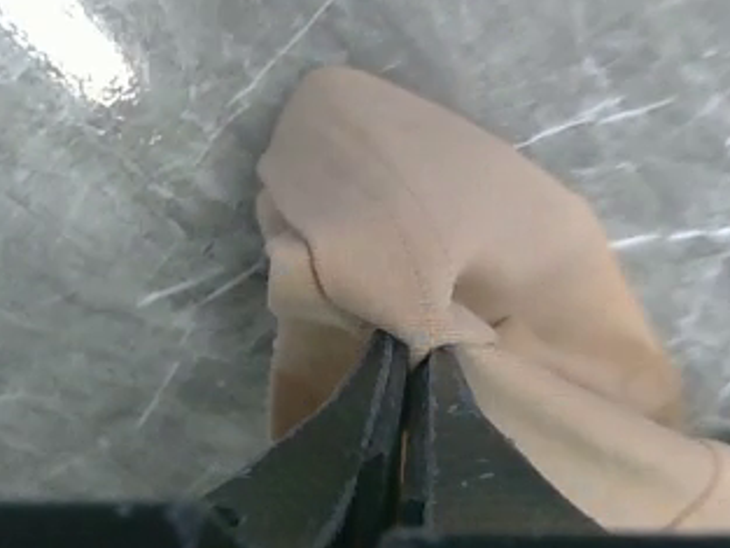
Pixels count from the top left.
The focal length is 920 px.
The z-distance from the camera to the spot at [497, 122] is 28.0 centimetres.
The spot at [679, 409] is farther from the camera than the spot at [392, 80] by 5.8 centimetres.
From where the picture was taken, the spot at [567, 334] is about 28.6 centimetres away.
